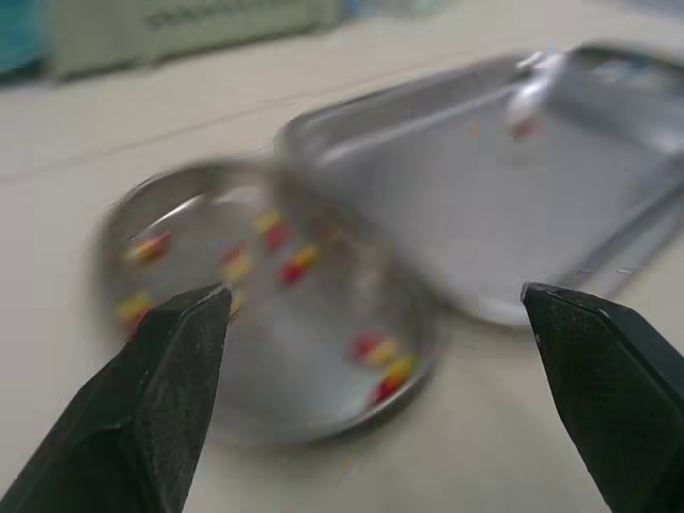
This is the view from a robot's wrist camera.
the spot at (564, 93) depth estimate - 38.2 cm
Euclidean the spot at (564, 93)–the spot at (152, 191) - 36.4 cm
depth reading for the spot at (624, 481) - 6.6 cm
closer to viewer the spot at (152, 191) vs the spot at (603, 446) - the spot at (603, 446)
